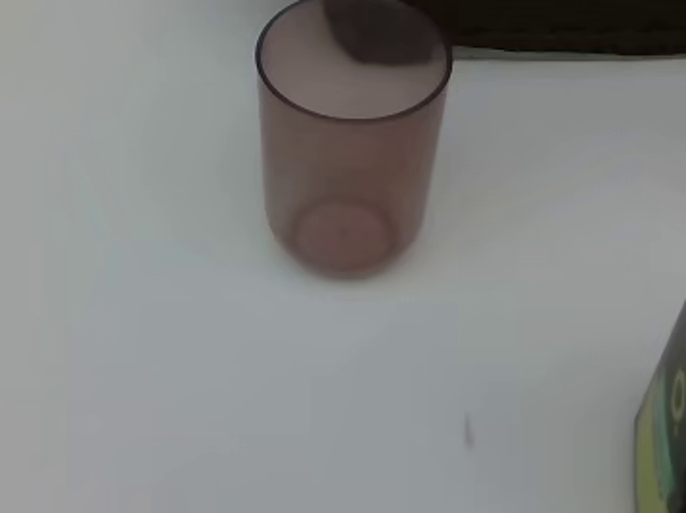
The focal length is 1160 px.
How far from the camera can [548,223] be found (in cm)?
48.8

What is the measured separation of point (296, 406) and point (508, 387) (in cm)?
8.0

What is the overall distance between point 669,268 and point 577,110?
92mm

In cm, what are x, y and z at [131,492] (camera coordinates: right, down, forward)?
(-7.4, 8.3, 40.6)

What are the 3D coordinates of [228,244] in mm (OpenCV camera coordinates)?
(-47, -5, 475)

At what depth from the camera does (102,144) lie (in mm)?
506

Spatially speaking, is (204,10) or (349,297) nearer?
(349,297)

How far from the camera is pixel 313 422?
0.427m

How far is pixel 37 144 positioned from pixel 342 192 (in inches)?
6.33

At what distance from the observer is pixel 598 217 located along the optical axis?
49.1 cm

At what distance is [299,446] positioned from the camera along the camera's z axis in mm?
420

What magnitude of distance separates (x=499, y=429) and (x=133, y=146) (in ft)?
0.660

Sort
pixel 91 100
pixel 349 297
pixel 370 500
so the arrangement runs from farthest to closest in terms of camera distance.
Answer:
1. pixel 91 100
2. pixel 349 297
3. pixel 370 500

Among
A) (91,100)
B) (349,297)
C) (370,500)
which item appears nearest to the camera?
(370,500)

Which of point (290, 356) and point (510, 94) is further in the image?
point (510, 94)

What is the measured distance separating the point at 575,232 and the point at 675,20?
0.386ft

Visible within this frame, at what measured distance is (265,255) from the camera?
473 millimetres

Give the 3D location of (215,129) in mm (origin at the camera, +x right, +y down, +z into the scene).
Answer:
(-57, -57, 514)

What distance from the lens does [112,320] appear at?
450mm

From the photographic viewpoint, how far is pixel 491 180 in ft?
1.647

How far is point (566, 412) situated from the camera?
43.4 cm

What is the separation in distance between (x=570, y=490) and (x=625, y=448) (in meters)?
0.028

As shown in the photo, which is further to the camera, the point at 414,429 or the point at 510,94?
the point at 510,94
